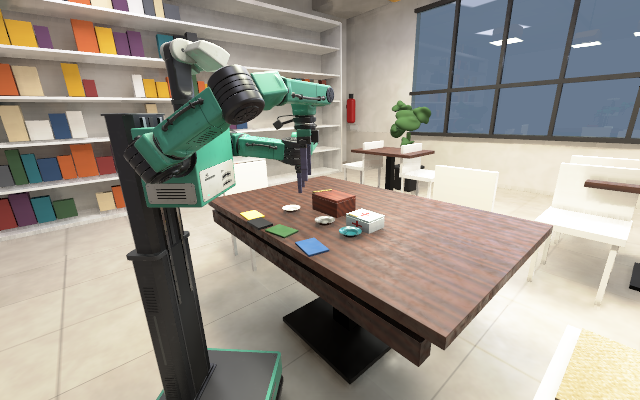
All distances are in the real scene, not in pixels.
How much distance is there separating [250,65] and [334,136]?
2245 millimetres

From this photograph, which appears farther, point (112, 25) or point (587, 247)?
point (112, 25)

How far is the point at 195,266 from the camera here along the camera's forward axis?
2505 mm

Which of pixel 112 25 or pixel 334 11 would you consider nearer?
pixel 112 25

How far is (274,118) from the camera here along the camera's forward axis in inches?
225.00

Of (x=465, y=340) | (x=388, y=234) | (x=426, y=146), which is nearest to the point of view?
(x=388, y=234)

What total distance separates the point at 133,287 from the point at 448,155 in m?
5.22

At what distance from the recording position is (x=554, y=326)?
169.8 cm

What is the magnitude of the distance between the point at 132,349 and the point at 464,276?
1816 mm

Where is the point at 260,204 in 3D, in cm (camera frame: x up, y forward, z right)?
(-2.7, 169.0, -36.0)

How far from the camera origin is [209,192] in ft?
2.58

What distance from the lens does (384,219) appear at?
1.40 metres

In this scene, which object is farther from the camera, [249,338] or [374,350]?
[249,338]

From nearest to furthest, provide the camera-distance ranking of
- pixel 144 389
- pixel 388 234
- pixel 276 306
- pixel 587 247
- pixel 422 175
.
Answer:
pixel 388 234, pixel 144 389, pixel 276 306, pixel 587 247, pixel 422 175

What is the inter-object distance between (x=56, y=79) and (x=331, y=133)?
459.1 cm

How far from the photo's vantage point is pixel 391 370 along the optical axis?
56.66 inches

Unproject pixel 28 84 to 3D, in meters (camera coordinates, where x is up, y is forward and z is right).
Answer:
(1.322, 3.200, -3.335)

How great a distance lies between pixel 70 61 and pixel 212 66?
4.35m

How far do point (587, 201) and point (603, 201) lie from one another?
8.4 centimetres

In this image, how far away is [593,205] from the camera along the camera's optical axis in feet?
6.78

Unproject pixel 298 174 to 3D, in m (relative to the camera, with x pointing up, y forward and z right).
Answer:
(0.116, 1.273, -0.098)

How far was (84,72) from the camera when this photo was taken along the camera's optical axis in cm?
374.8

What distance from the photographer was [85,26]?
339.4 cm
